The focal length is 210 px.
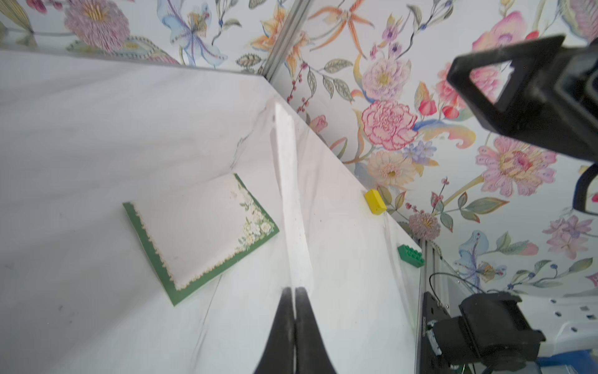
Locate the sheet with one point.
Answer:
[291, 200]

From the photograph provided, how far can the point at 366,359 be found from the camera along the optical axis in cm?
30.3

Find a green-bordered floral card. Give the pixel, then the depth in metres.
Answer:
(200, 233), 0.275 metres

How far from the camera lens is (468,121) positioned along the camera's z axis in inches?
20.73

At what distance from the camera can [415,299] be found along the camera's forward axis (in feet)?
1.470

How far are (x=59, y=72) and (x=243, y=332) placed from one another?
0.417 metres

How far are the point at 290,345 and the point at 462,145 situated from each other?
0.663m

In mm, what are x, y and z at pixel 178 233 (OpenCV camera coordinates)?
(-146, 59, 260)

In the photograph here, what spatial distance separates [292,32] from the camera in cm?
67.8

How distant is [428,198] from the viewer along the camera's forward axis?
2.036ft

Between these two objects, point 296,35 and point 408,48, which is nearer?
point 408,48

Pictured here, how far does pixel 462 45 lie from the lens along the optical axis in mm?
494

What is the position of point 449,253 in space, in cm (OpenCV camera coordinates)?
(46.4, 20.3, 63.3)

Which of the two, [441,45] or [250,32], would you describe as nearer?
[441,45]

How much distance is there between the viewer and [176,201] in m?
0.283

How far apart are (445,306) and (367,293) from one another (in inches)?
10.14

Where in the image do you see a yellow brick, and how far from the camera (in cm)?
[375, 202], 56.8 cm

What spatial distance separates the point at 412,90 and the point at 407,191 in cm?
27.4

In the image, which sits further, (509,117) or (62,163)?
(62,163)

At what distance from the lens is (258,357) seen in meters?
0.230
